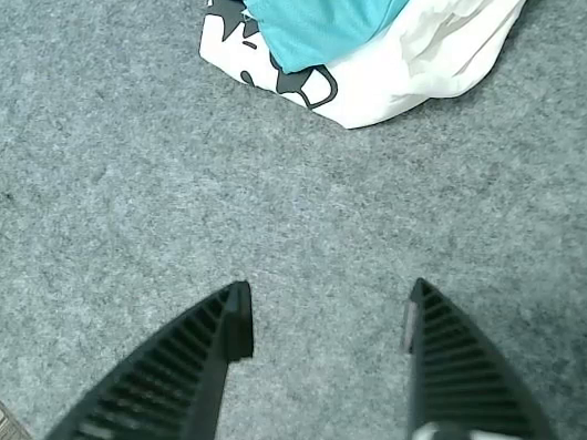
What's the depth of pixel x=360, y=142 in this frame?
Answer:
25.9 cm
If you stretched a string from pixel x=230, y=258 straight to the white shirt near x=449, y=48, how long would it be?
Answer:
14.9 cm
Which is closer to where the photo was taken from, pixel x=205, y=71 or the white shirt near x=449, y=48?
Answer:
The white shirt near x=449, y=48
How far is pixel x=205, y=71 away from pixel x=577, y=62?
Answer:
19.4 cm
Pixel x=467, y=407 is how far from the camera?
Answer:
8.8 cm
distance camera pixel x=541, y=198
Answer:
23.5 cm
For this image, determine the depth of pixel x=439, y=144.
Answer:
25.1 cm
